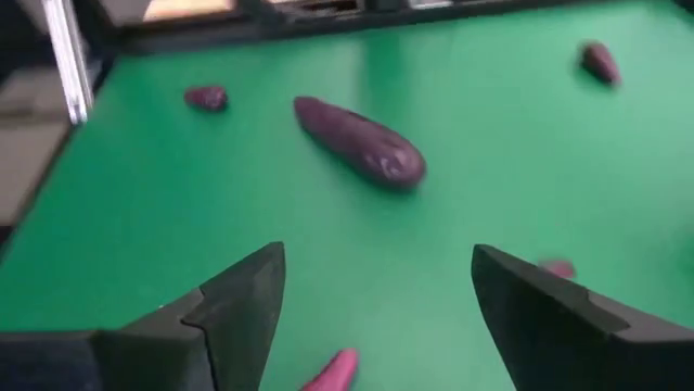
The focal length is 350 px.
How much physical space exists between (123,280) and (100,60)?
1.149 feet

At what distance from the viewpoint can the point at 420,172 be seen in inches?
10.77

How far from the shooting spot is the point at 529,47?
15.95 inches

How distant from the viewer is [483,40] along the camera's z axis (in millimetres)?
421

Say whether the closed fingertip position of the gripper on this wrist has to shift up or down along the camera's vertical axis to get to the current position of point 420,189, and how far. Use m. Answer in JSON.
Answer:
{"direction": "up", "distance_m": 0.025}

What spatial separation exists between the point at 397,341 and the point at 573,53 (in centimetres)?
37.6

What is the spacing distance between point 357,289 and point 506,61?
1.029ft

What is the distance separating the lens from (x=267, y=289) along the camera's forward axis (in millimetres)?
87

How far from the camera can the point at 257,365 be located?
8.4 centimetres

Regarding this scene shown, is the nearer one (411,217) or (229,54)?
(411,217)

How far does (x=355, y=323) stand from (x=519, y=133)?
0.752 feet

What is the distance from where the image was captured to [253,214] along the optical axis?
291 millimetres

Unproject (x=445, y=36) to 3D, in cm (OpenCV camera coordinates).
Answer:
(12.0, -19.9, 43.4)

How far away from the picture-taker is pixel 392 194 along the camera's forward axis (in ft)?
0.957

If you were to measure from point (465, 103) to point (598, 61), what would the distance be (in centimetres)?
14.7

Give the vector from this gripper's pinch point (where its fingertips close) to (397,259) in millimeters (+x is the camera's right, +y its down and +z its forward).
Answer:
(25, 26, 147)

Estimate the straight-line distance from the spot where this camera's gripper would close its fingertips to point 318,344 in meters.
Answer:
0.141

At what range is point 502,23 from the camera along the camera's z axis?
1.452 ft

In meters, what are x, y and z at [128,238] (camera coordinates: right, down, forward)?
(-0.180, 0.034, 0.285)

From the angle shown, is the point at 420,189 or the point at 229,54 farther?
the point at 229,54

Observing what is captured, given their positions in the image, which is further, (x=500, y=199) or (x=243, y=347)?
(x=500, y=199)

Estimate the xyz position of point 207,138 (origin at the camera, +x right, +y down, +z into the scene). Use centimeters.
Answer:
(-14.2, -5.9, 35.3)

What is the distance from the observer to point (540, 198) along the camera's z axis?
0.916 ft

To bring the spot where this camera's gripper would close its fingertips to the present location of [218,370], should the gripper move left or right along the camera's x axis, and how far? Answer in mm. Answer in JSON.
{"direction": "left", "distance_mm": 34}

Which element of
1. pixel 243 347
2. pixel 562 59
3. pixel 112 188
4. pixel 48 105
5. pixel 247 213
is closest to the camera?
pixel 243 347

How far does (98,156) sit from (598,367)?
418 mm

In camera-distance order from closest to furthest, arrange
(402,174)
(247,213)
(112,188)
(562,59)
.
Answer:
(402,174), (247,213), (112,188), (562,59)
